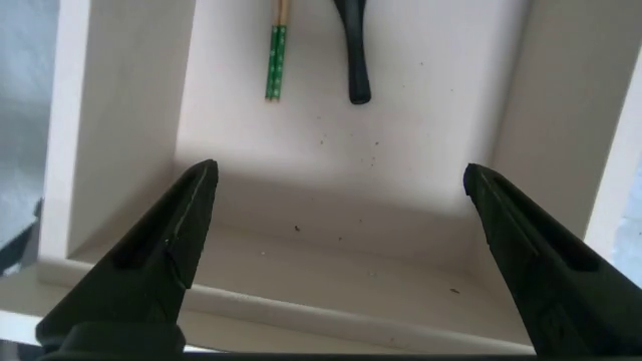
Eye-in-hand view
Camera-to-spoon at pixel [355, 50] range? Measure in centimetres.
33.0 centimetres from the camera.
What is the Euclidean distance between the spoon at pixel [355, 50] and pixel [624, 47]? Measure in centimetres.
I'd say 20.3 centimetres.
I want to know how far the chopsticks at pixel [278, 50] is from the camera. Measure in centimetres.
Roughly 33.3 centimetres.
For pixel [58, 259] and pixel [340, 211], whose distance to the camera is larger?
It's pixel [340, 211].
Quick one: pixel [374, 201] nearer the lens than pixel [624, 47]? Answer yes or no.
no
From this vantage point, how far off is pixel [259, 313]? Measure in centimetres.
Looks like 22.3 centimetres.
